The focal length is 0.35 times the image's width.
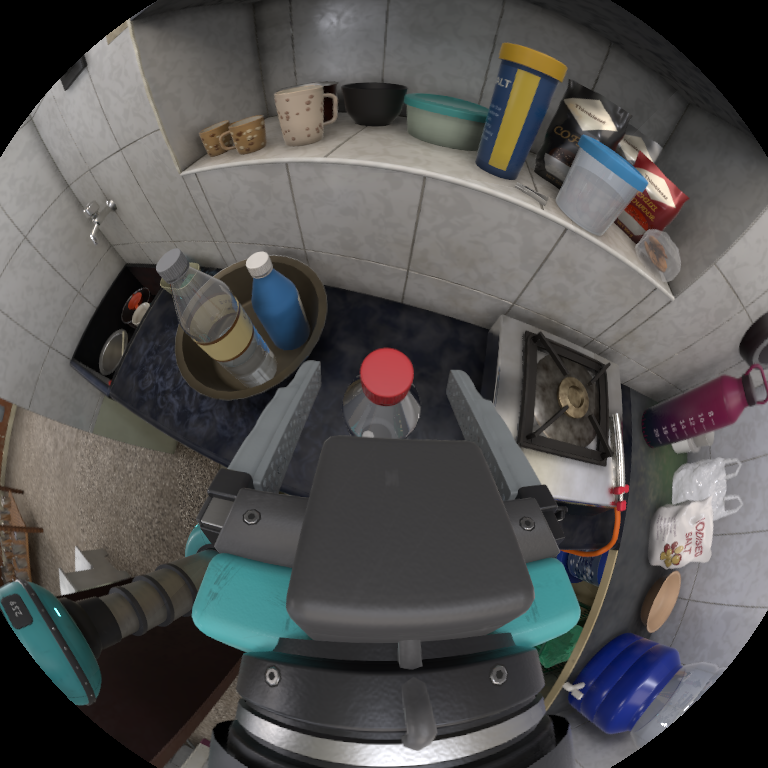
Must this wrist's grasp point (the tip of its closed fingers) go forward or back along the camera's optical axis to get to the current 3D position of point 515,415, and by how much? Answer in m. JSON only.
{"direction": "forward", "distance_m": 0.203}

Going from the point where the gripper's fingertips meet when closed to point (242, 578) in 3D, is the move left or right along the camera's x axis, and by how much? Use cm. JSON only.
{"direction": "left", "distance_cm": 2.8}

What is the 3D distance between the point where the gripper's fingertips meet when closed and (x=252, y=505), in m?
0.123

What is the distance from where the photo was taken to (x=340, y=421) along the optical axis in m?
0.444

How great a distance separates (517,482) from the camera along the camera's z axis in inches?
3.17

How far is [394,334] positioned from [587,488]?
45.1 centimetres

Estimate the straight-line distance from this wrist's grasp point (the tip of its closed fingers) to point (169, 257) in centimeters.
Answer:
25.2

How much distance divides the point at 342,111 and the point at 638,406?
3.379 feet

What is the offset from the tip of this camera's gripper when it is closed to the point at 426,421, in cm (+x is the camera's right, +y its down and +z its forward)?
(7.2, 6.8, 28.3)

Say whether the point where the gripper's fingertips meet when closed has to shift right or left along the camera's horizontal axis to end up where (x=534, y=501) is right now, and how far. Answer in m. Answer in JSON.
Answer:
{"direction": "right", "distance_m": 0.041}

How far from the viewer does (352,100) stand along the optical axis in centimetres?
27.2

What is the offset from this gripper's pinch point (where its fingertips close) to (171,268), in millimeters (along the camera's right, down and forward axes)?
(-209, -109, 20)

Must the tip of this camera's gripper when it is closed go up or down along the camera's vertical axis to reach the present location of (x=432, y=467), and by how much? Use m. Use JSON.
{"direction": "down", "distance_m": 0.018}

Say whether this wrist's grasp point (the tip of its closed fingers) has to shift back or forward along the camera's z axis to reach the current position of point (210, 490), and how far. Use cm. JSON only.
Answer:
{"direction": "back", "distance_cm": 10.4}

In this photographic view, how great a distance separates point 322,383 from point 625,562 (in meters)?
0.817

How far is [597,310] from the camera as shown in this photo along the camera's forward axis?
1.175 feet

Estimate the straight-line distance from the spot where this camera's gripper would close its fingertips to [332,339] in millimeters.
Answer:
350

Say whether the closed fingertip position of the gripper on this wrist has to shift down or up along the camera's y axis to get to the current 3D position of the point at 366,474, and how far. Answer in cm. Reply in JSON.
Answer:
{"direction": "down", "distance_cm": 1.9}

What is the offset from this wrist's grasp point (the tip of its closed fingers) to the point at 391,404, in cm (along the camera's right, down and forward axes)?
(0.4, 1.8, 0.8)

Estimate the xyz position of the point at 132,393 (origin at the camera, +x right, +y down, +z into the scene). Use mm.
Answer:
(-584, 22, 429)
